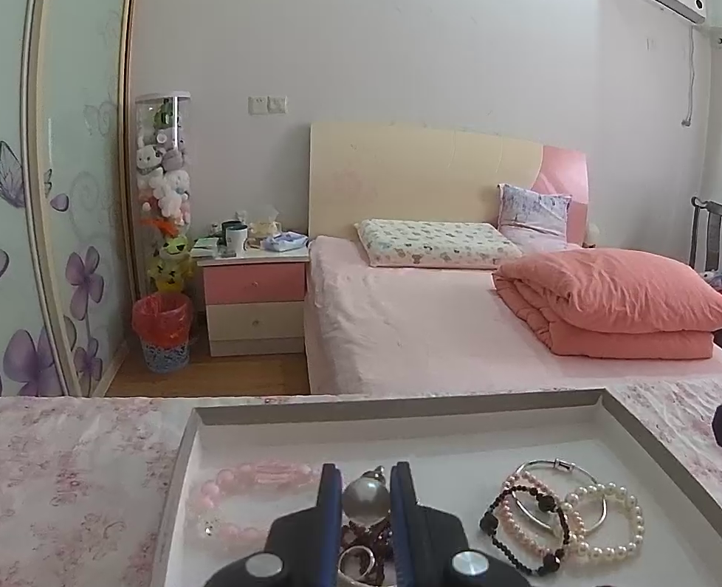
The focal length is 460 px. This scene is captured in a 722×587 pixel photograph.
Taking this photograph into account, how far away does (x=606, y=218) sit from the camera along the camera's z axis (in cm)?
240.5

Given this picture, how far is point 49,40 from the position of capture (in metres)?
1.04

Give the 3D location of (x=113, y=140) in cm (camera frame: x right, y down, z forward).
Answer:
(-108.6, -72.2, 173.0)

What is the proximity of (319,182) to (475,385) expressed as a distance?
134.5cm

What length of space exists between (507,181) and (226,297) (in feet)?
4.78

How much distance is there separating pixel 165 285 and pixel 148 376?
41.9 cm

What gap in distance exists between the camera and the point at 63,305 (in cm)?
131.0

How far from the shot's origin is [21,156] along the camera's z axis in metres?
1.02

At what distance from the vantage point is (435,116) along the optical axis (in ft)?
6.87

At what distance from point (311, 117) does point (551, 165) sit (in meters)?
1.23

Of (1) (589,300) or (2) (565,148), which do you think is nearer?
(1) (589,300)

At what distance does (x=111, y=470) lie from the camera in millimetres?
260

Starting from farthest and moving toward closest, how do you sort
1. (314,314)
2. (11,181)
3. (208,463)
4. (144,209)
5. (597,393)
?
1. (144,209)
2. (314,314)
3. (11,181)
4. (597,393)
5. (208,463)

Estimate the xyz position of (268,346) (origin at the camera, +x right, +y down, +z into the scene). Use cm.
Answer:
(-40.5, 22.6, 194.6)

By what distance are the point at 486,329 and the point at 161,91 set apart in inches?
69.57

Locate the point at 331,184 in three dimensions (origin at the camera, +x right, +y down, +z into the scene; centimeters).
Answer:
(-13.6, -50.6, 204.9)

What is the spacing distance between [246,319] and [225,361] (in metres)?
0.21

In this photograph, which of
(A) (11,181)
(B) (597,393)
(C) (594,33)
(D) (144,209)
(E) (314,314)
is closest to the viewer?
(B) (597,393)

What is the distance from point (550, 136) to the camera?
220.5 centimetres

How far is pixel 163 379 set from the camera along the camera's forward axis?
1735mm

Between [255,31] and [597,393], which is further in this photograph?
[255,31]

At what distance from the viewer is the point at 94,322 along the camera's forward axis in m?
1.57

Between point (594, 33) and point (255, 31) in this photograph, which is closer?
point (255, 31)
